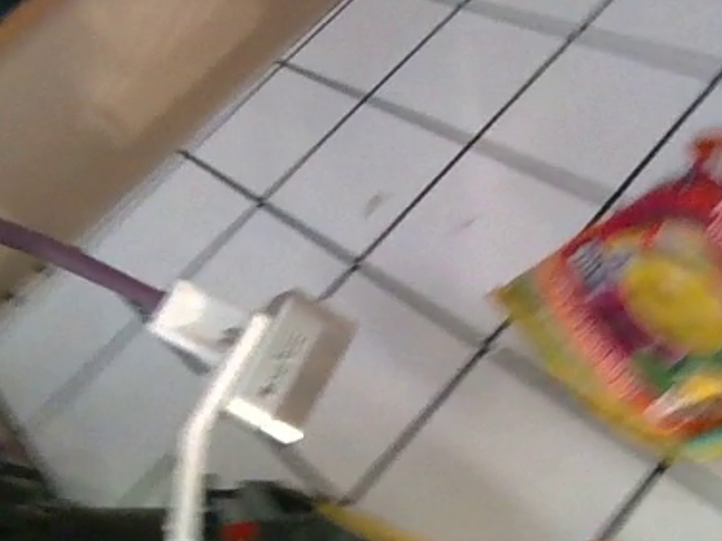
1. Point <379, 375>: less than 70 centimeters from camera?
Yes.
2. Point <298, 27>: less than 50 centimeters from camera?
No.
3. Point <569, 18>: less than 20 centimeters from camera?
No.
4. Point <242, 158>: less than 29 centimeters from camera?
No.
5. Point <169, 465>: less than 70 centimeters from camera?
Yes.
